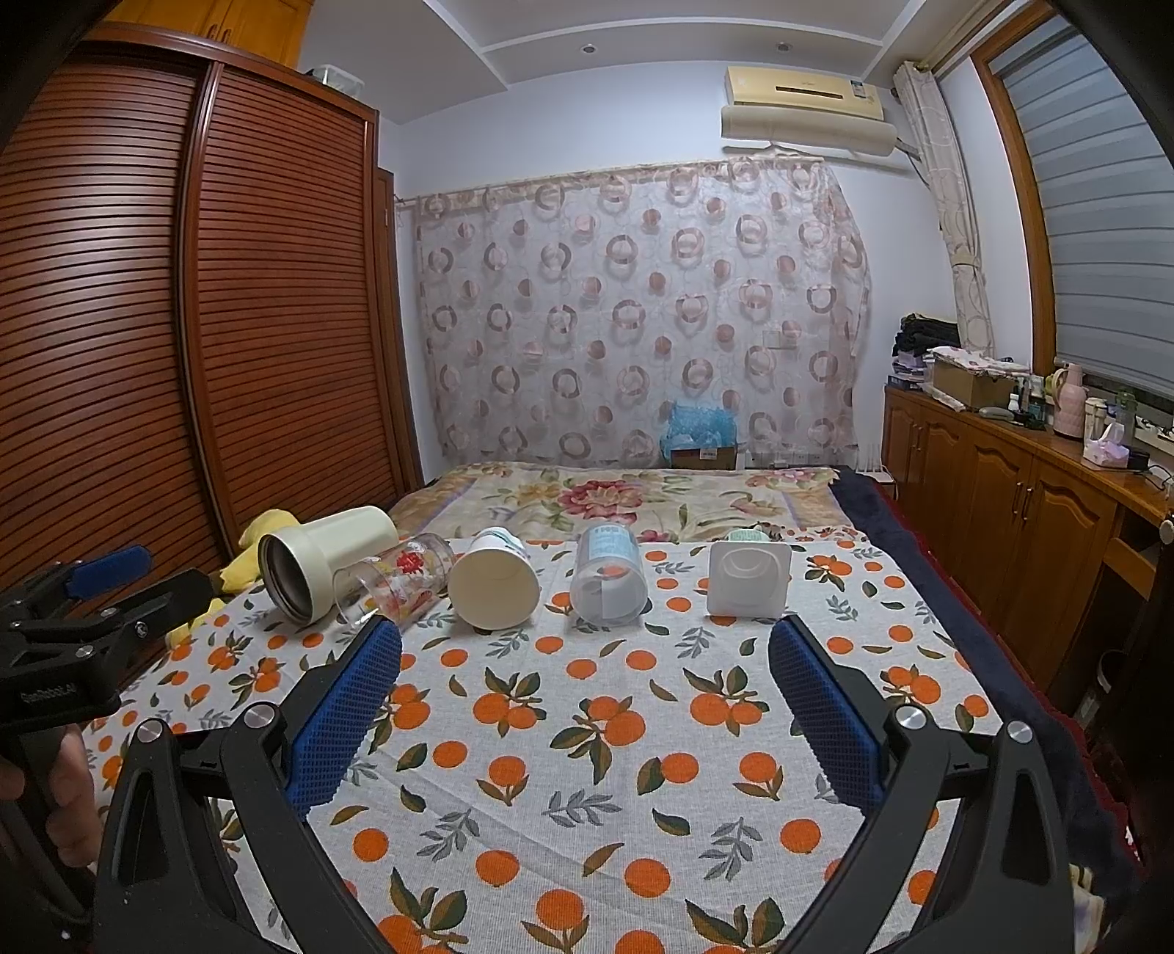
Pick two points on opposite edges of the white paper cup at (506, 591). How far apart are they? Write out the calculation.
Actual size ≈ 7.0 cm
Edges: (461, 557), (533, 611)
Apparent size = √((533 − 461)² + (611 − 557)²) = 90 px
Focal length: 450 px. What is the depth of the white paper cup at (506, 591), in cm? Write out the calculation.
Depth = focal length × actual size ÷ apparent size = 450 × 7.0 ÷ 90 = 35.0 cm
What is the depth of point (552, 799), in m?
0.196
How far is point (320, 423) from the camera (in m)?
1.078
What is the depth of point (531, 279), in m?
2.070
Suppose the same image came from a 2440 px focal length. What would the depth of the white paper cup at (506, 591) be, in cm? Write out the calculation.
Depth = focal length × actual size ÷ apparent size = 2440 × 7.0 ÷ 90 = 189.8 cm
